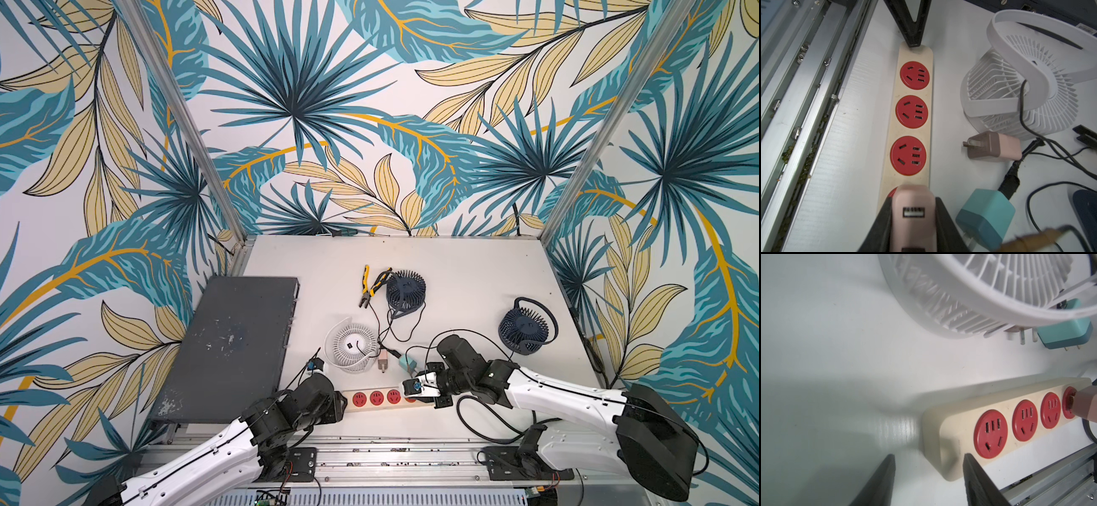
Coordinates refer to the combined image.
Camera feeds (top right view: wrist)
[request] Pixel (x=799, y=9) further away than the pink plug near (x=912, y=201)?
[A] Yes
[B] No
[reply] A
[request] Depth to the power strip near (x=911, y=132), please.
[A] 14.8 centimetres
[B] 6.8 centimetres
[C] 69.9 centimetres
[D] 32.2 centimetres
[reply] A
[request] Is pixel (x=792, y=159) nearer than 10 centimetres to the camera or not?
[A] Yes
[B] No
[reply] B
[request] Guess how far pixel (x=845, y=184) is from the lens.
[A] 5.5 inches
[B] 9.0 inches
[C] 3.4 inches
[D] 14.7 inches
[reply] A
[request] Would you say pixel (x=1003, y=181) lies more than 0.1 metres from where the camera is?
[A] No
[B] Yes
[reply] B
